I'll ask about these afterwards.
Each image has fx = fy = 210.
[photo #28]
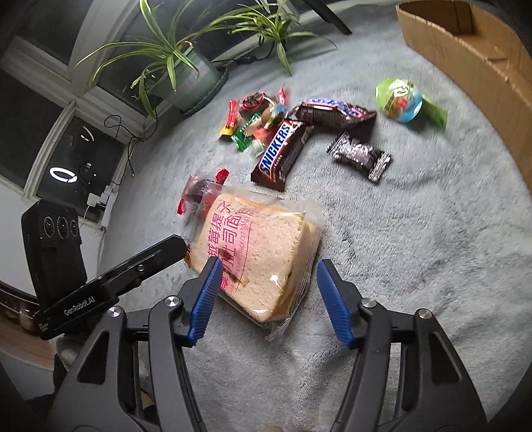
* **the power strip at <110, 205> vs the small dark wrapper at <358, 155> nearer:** The small dark wrapper
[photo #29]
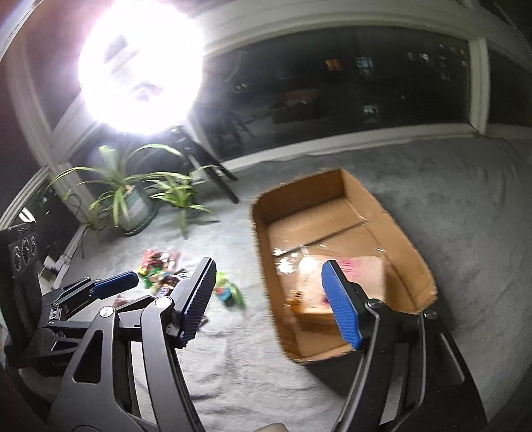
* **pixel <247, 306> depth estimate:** 26.8 centimetres
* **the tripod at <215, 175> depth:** 41.8 centimetres
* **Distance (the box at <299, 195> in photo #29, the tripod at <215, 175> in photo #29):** 18.4 centimetres
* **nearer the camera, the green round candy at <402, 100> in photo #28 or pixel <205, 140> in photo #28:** The green round candy at <402, 100> in photo #28
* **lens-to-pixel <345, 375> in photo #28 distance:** 10.2 centimetres
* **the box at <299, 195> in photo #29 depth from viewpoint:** 35.1 centimetres
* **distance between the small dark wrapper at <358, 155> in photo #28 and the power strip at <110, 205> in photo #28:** 74.5 centimetres
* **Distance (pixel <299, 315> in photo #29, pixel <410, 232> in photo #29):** 21.1 centimetres
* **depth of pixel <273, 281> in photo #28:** 12.8 centimetres
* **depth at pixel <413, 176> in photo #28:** 12.5 centimetres
